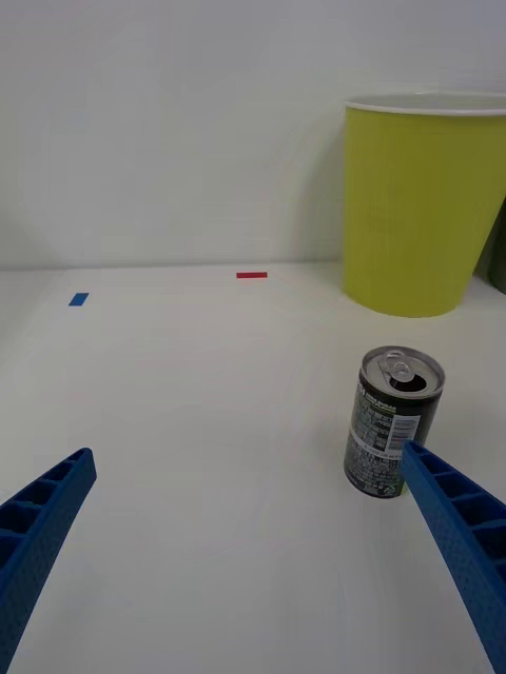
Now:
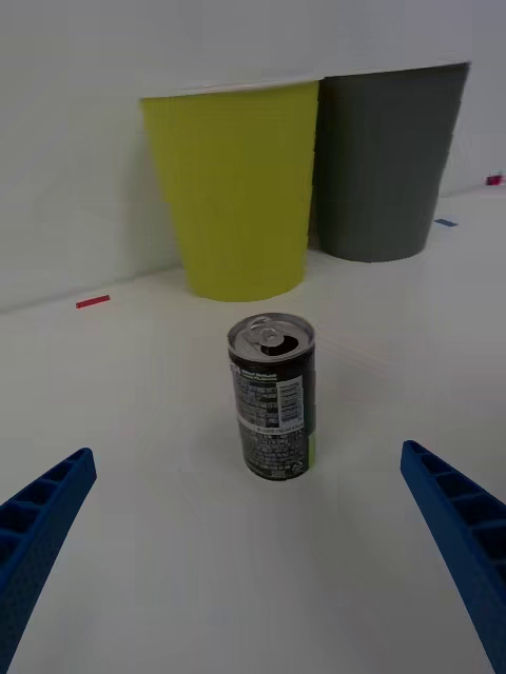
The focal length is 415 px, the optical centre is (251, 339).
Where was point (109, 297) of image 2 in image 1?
[266, 275]
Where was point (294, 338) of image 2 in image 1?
[423, 380]
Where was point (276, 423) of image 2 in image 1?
[382, 448]
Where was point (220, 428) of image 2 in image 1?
[331, 428]
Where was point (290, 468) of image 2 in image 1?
[382, 488]
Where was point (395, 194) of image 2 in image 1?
out of view
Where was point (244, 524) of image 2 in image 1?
[326, 520]
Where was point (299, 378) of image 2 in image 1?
[417, 417]
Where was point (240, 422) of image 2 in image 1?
[351, 434]
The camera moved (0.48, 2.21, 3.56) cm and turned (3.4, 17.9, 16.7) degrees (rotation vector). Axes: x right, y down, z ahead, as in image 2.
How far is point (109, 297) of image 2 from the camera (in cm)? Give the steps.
Same point in image 1: (266, 275)
Lens distortion: small
With the camera's turn undone = (266, 275) rotated by (-3.4, -17.9, -16.7) degrees = (119, 315)
Disparity in y = 315 − 297 = 18 px
Pixels from centre = 315 − 339 = -24 px
Depth = (focal length × move down − pixels from centre × move ahead) ÷ disparity = (415 × 2.21 − (-24) × 3.56) ÷ 18 = (917.15 − (-85.44)) ÷ 18 = 1002.59 ÷ 18 = 55.7 cm
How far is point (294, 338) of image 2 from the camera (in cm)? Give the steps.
Same point in image 1: (423, 380)
Lens distortion: small
With the camera's turn undone = (423, 380) rotated by (-3.4, -17.9, -16.7) degrees = (294, 371)
Disparity in y = 371 − 338 = 33 px
Pixels from centre = 371 − 339 = 32 px
Depth = (focal length × move down − pixels from centre × move ahead) ÷ disparity = (415 × 2.21 − 32 × 3.56) ÷ 33 = (917.15 − 113.92) ÷ 33 = 803.23 ÷ 33 = 24.3 cm
